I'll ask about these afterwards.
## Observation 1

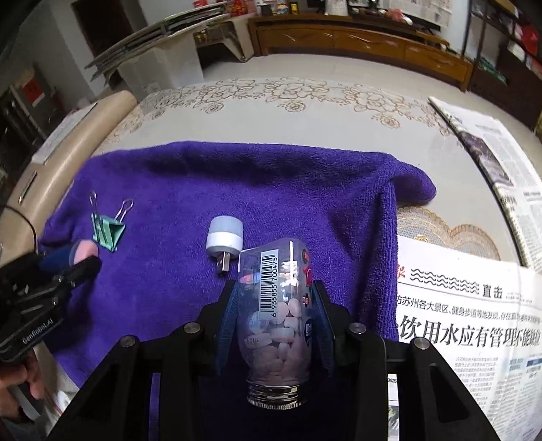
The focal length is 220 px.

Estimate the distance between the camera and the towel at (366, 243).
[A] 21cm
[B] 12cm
[B] 12cm
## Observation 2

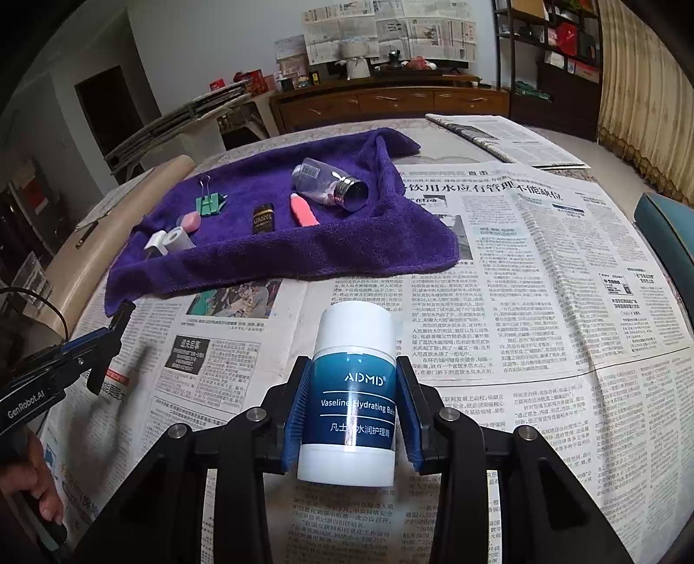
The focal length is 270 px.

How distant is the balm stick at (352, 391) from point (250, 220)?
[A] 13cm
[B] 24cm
[B] 24cm
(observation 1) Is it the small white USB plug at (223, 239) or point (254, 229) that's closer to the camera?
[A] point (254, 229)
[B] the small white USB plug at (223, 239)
[B] the small white USB plug at (223, 239)
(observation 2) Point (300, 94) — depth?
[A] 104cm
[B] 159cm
[B] 159cm
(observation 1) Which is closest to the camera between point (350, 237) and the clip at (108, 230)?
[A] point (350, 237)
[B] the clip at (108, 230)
[A] point (350, 237)
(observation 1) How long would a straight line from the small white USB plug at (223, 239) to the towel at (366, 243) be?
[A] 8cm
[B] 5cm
[A] 8cm
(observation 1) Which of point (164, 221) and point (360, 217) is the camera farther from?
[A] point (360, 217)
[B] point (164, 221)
[B] point (164, 221)
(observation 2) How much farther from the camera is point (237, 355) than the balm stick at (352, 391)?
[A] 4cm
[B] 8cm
[B] 8cm
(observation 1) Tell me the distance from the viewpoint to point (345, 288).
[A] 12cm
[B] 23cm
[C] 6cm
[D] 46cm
[A] 12cm
